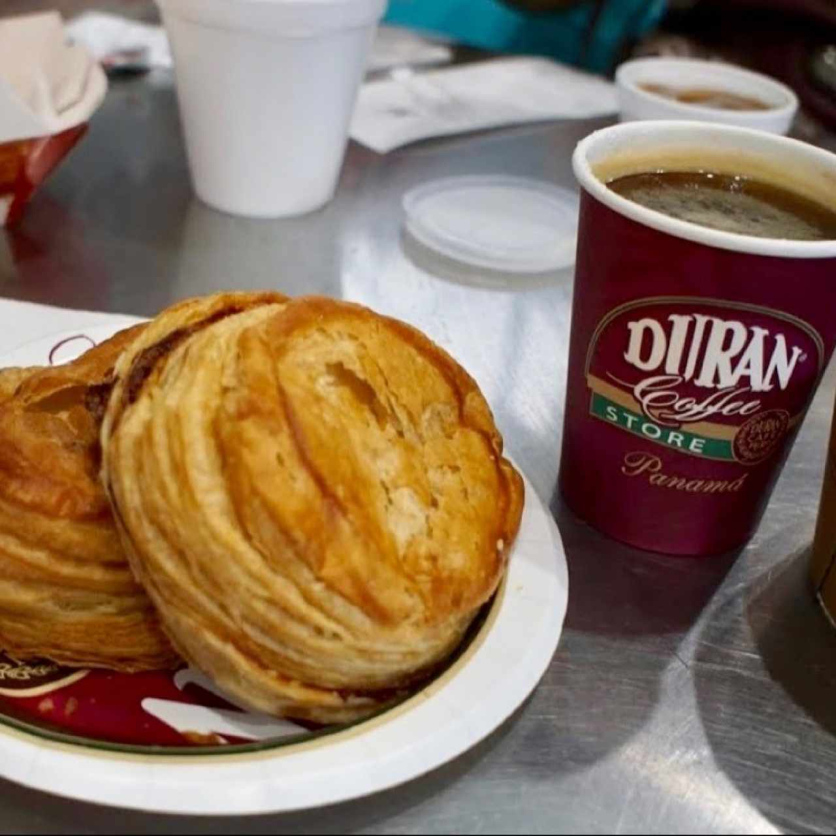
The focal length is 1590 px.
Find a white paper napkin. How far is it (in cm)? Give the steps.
Position in the image: (474, 100)
Edge pixels: (354, 115), (612, 85)
Size in pixels = √((612 − 354)² + (115 − 85)²) = 260 px
Physical size ≈ 12.4 cm
Distance from the camera = focal length × physical size / size in pixels = 1590 × 12.4 / 260 = 75.8 cm
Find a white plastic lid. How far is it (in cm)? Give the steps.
Position in the image: (496, 221)
Edge pixels: (405, 209), (577, 233)
Size in pixels = √((577 − 405)² + (233 − 209)²) = 174 px
Physical size ≈ 6.9 cm
Distance from the camera = focal length × physical size / size in pixels = 1590 × 6.9 / 174 = 63.1 cm
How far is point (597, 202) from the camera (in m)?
0.434
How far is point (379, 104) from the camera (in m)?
0.737
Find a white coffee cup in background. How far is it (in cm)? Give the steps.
Position in the image: (702, 81)
Edge pixels: (615, 81), (797, 104)
Size in pixels = √((797 − 615)² + (104 − 81)²) = 183 px
Physical size ≈ 7.6 cm
Distance from the camera = focal length × physical size / size in pixels = 1590 × 7.6 / 183 = 66.0 cm
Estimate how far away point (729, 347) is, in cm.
42.5
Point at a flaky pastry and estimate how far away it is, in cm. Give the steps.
Position in the image: (306, 498)
Edge pixels: (169, 311), (433, 669)
Size in pixels = √((433 − 169)² + (669 − 311)²) = 445 px
Physical size ≈ 11.1 cm
Distance from the camera = focal length × physical size / size in pixels = 1590 × 11.1 / 445 = 39.7 cm
